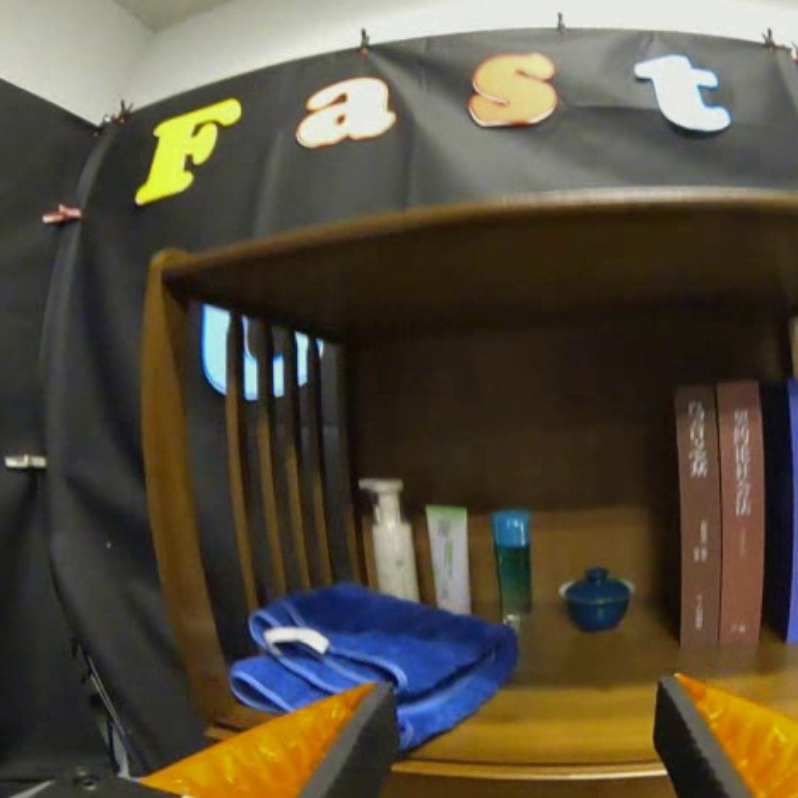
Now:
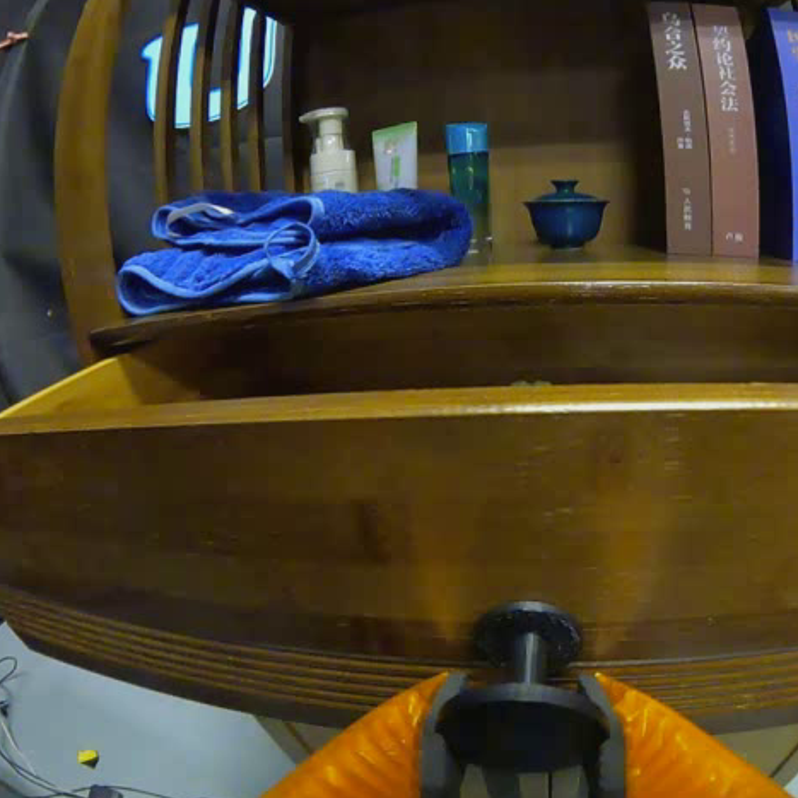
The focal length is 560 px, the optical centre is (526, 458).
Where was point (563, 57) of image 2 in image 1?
[595, 412]
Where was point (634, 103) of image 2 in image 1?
[659, 464]
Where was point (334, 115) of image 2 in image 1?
[390, 489]
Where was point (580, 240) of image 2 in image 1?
[608, 625]
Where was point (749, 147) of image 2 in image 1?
[756, 548]
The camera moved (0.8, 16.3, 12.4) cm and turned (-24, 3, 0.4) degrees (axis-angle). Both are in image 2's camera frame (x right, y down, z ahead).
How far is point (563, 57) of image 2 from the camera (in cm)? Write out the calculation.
Match in image 1: (595, 412)
Lens distortion: too large to triangulate
Depth by eye: about 43.4 cm
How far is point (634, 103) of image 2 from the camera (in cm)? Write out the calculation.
Match in image 1: (659, 464)
Lens distortion: too large to triangulate
Depth by eye: about 45.6 cm
